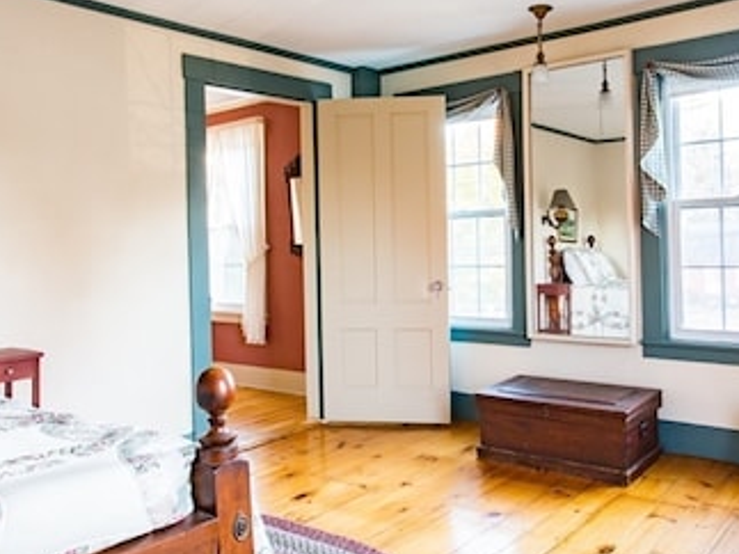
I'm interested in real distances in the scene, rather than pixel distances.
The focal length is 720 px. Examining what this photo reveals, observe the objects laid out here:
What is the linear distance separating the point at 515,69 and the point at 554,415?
2142 mm

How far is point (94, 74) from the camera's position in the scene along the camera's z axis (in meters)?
3.80

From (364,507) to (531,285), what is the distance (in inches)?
68.7

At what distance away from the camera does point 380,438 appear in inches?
175

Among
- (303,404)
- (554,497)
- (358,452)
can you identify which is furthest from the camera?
(303,404)

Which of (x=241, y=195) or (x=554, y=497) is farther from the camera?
(x=241, y=195)

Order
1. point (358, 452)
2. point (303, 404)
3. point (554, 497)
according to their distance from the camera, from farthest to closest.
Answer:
point (303, 404)
point (358, 452)
point (554, 497)

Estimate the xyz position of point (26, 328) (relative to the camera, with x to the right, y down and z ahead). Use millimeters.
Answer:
(-1579, 234, 3599)

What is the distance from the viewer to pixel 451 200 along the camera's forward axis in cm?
479

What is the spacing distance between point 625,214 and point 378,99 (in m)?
1.78

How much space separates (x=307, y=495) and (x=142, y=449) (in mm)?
1965

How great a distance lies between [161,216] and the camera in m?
4.08

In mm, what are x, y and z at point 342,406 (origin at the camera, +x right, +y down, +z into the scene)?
(-157, 835, 4763)

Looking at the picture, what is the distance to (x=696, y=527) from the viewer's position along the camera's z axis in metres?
2.84

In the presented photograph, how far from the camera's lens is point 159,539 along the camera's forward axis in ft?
5.19

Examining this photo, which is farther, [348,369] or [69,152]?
[348,369]

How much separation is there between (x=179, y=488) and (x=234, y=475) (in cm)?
12

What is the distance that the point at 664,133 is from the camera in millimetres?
3749

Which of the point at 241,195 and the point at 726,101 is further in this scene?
the point at 241,195

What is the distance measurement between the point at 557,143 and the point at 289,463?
2.41 m

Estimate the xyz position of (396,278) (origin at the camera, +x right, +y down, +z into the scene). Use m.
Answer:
(0.19, 0.00, 4.64)

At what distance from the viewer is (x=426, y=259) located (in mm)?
4570

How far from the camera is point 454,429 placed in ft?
15.0
